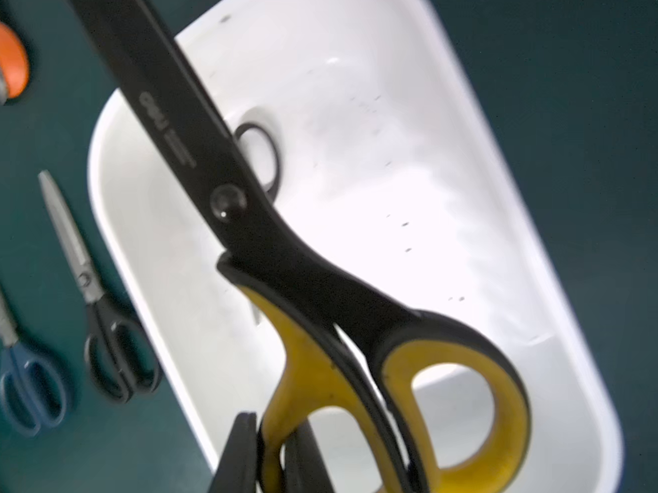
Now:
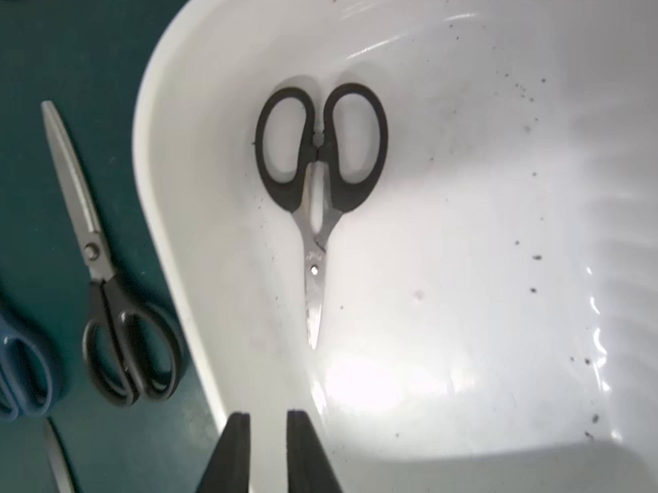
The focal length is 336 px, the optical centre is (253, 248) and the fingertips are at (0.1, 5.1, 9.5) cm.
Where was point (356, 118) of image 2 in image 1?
[258, 146]
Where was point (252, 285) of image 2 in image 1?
[202, 284]
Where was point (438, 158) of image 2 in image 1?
[320, 164]
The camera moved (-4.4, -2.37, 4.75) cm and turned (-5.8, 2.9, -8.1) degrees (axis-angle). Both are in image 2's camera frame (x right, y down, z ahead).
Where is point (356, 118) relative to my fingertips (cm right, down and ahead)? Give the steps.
Match in image 1: (258, 146)
Lens distortion: small
Corrected for the turn = (258, 146) rotated by (5.8, -2.9, 8.1) degrees = (258, 108)
Parallax in x = 258 - 356 = -98 px
Pixels from centre = 258 - 253 = 5 px
Depth = (focal length × move right - pixels from centre × move ahead) / parallax = (336 × (-4.4) - 5 × 4.75) / (-98) = (-1478.4 - 23.75) / (-98) = -1502.15 / (-98) = 15.3 cm
Right of the camera ≈ 4.7 cm
Down from the camera ≈ -5.5 cm
From the fingertips = (right, down, depth) - fingertips = (4.7, -5.5, 15.3) - (0.1, 5.1, 9.5) = (4.6, -10.6, 5.8) cm
Between the fingers? no
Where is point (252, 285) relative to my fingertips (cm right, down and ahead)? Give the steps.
Match in image 1: (202, 284)
Lens distortion: small
Corrected for the turn = (202, 284) rotated by (5.8, -2.9, 8.1) degrees = (183, 241)
Parallax in x = 183 - 252 = -69 px
Pixels from centre = 183 - 253 = -70 px
Depth = (focal length × move right - pixels from centre × move ahead) / parallax = (336 × (-4.4) - (-70) × 4.75) / (-69) = (-1478.4 - (-332.5)) / (-69) = -1145.9 / (-69) = 16.6 cm
Right of the camera = (x - centre x) × depth / focal length = (252 - 253) × 16.6 / 336 = 0.0 cm
Down from the camera = (y - centre y) × depth / focal length = (285 - 248) × 16.6 / 336 = 1.8 cm
From the fingertips = (right, down, depth) - fingertips = (0.0, 1.8, 16.6) - (0.1, 5.1, 9.5) = (-0.1, -3.3, 7.1) cm
Between the fingers? no
